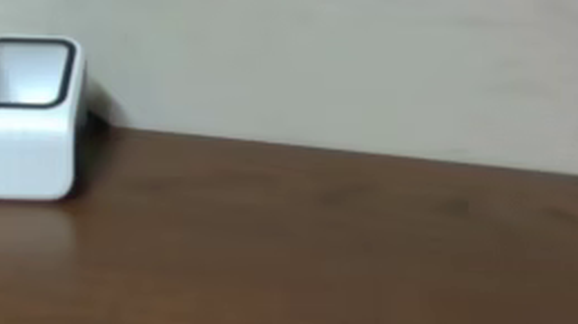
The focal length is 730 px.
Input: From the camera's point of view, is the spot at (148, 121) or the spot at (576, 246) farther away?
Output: spot at (148, 121)
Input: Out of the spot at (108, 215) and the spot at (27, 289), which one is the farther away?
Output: spot at (108, 215)
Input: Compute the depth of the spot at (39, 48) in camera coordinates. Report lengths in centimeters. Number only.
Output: 55.0
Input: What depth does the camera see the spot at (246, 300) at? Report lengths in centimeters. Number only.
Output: 42.2
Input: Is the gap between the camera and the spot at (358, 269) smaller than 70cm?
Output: Yes.
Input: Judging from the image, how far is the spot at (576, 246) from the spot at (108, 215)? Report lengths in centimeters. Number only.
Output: 32.0
